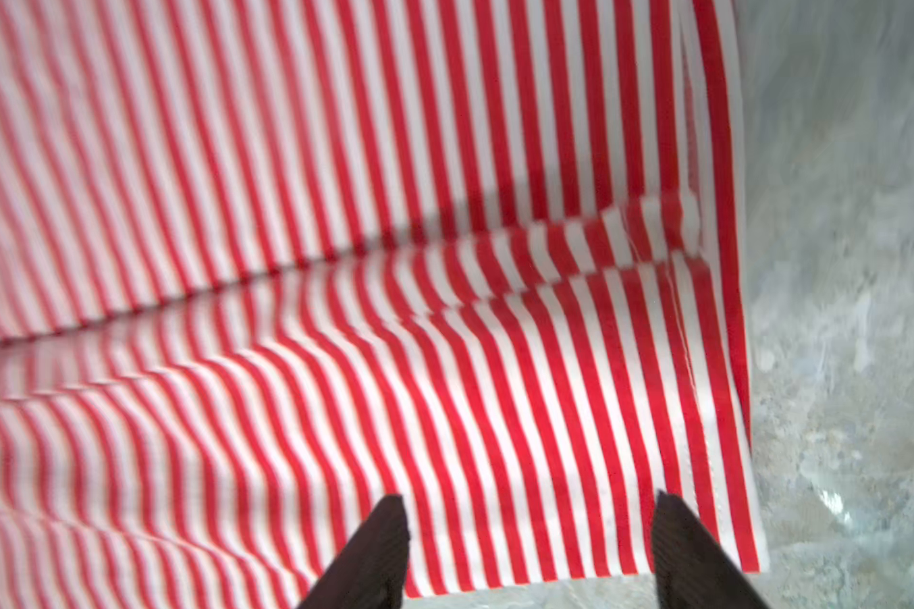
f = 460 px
Q: What about the striped cloth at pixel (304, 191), within 5.1 cm of the jaw tips? Answer yes or no.
A: no
